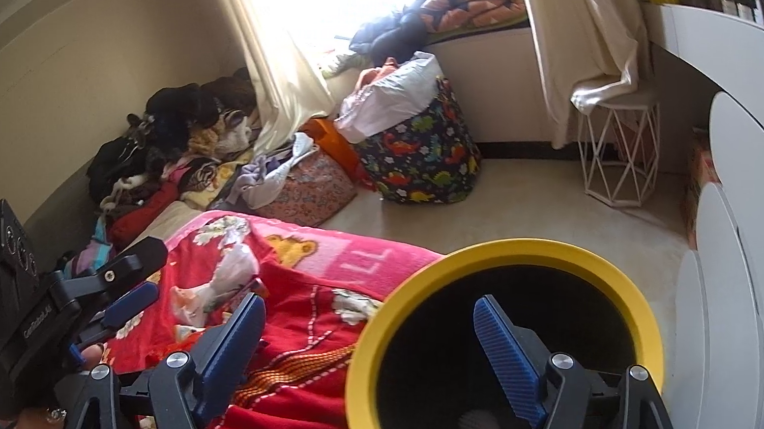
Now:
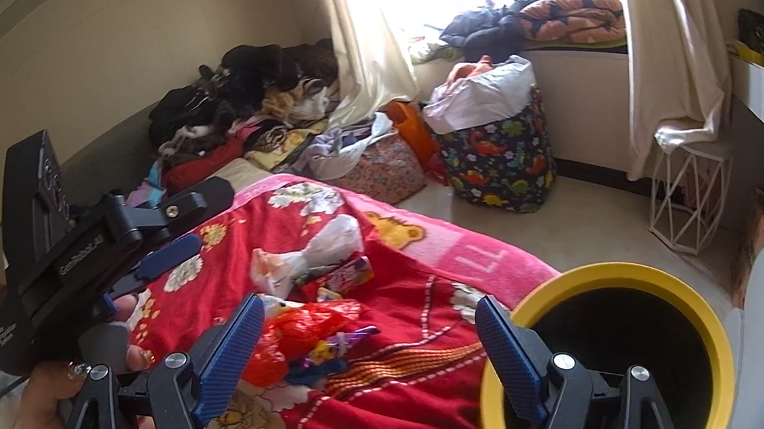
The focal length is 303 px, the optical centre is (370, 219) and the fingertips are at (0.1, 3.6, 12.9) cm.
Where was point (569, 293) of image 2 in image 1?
[446, 279]
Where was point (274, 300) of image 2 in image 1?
[187, 329]
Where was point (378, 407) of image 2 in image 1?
[274, 410]
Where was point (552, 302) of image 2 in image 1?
[425, 291]
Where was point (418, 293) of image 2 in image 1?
[306, 304]
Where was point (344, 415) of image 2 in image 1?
[245, 419]
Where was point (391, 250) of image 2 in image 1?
[281, 268]
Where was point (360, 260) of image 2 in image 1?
[254, 282]
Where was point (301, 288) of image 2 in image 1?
[212, 315]
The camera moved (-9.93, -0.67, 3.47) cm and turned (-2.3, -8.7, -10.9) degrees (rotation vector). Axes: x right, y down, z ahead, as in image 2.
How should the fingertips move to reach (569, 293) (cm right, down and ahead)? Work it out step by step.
In image 1: (446, 279)
Lens distortion: too large to triangulate
Estimated depth ≈ 25.4 cm
Right of the camera ≈ 20.5 cm
Down from the camera ≈ 7.6 cm
From the fingertips = (right, down, depth) − fingertips = (20.5, 7.6, 25.4) − (0.1, 3.6, 12.9) = (20.4, 4.0, 12.5) cm
Is that point where the fingertips would close? no
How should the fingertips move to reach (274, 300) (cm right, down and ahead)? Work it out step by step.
In image 1: (187, 329)
Lens distortion: too large to triangulate
Estimated depth ≈ 33.1 cm
Right of the camera ≈ -11.1 cm
Down from the camera ≈ 9.5 cm
From the fingertips = (right, down, depth) − fingertips = (-11.1, 9.5, 33.1) − (0.1, 3.6, 12.9) = (-11.2, 5.9, 20.2) cm
Is that point where the fingertips would close? no
